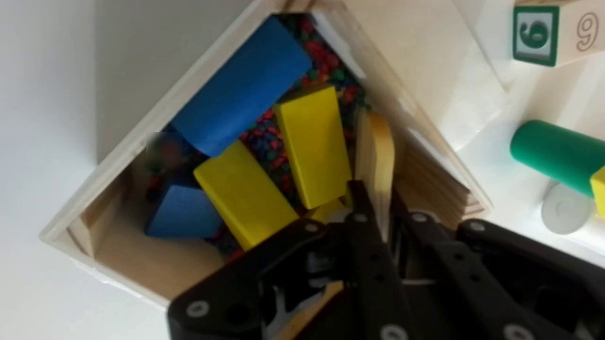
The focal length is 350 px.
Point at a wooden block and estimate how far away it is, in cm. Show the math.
Position in the image: (307, 114)
Endpoints: (301, 90), (333, 199)
Apparent size = sqrt((333 - 301)^2 + (199 - 90)^2) = 114 px
Actual size: about 5.8 cm
Depth = focal length * actual size / apparent size = 350 * 5.8 / 114 = 17.8 cm
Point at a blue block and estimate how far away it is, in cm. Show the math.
Position in the image: (270, 62)
Endpoints: (190, 142), (294, 38)
Apparent size = sqrt((294 - 190)^2 + (142 - 38)^2) = 147 px
Actual size: about 6.0 cm
Depth = focal length * actual size / apparent size = 350 * 6.0 / 147 = 14.3 cm
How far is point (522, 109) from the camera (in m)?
0.213
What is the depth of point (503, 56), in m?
0.195
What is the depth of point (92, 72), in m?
0.159
